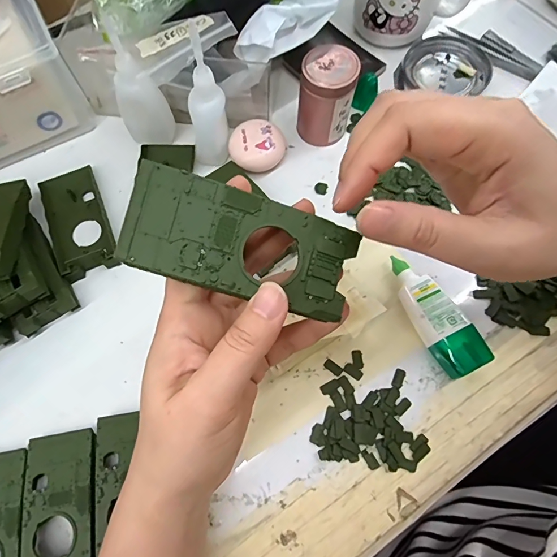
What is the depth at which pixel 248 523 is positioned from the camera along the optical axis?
247 millimetres

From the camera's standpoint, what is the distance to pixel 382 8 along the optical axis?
0.376 m

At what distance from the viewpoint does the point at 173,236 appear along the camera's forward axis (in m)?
0.166

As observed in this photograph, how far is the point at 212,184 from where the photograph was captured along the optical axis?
171 mm

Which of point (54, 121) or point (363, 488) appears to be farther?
point (54, 121)

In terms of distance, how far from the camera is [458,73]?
1.309 feet

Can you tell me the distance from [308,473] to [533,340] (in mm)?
193

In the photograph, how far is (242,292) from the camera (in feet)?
0.559

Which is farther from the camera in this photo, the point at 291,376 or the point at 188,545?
the point at 291,376

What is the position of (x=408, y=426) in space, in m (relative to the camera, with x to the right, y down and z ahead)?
(0.092, 0.106, 0.273)

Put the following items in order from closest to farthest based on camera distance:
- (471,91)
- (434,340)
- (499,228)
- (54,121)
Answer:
(499,228) < (434,340) < (54,121) < (471,91)

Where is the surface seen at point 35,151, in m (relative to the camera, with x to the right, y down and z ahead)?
(-0.228, -0.118, 0.358)

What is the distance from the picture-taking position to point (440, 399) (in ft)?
0.922

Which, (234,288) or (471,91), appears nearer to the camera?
(234,288)

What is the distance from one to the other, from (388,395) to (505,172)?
17.4cm

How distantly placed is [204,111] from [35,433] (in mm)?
274

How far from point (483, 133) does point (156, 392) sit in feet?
0.553

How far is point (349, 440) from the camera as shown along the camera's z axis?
0.870ft

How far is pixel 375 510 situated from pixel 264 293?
0.187 metres

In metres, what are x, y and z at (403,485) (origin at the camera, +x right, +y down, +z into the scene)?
(0.085, 0.142, 0.258)

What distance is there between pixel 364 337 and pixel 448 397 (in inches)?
2.84

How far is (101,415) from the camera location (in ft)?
0.865

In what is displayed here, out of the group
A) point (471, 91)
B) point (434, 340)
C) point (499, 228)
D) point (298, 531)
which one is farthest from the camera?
point (471, 91)
